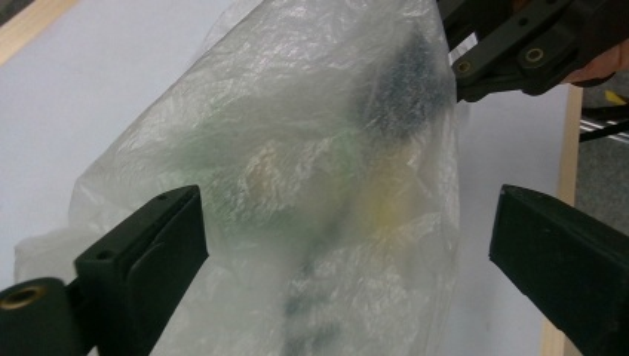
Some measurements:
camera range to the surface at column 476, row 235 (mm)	261
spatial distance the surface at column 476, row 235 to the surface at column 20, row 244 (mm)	344
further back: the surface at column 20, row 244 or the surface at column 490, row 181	surface at column 490, row 181
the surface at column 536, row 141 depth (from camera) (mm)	306
